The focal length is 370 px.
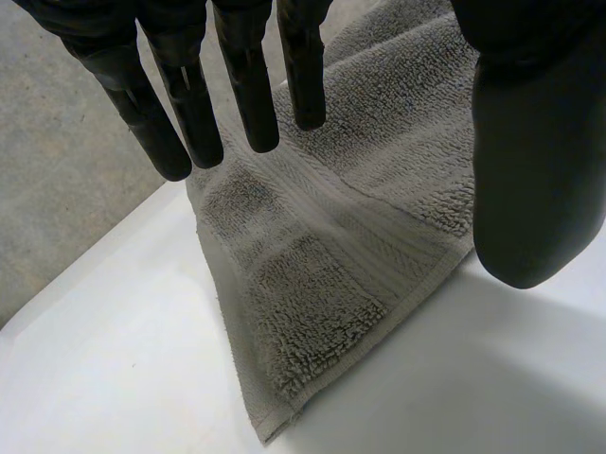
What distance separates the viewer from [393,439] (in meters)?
0.111

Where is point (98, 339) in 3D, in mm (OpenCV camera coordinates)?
(-160, 85, 287)

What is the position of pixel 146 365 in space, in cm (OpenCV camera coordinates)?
(-9.4, 8.1, 22.0)

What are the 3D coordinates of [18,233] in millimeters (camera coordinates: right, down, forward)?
(-427, 4, 551)

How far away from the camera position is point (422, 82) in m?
0.196

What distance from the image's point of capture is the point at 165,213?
0.465m

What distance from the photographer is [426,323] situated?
132mm

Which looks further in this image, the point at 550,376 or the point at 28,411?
the point at 28,411

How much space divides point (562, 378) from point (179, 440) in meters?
0.147

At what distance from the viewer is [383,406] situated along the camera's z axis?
0.393ft

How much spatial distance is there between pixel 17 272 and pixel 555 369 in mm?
683

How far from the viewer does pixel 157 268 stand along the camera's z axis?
13.01 inches

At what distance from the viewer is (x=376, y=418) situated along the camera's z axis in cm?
11.8

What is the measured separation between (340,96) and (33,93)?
53.0cm

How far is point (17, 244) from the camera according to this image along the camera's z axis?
0.553m

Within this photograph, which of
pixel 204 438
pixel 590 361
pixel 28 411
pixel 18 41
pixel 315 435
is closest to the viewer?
pixel 590 361

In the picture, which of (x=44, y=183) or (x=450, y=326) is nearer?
(x=450, y=326)

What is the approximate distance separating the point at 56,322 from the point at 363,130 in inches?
15.03

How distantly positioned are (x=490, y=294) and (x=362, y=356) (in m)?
0.050

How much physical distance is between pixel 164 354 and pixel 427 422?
16.2 centimetres

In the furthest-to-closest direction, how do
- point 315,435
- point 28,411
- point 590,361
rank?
point 28,411 → point 315,435 → point 590,361

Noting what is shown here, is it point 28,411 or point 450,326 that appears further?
point 28,411

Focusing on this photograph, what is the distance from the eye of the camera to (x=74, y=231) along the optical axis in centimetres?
58.5
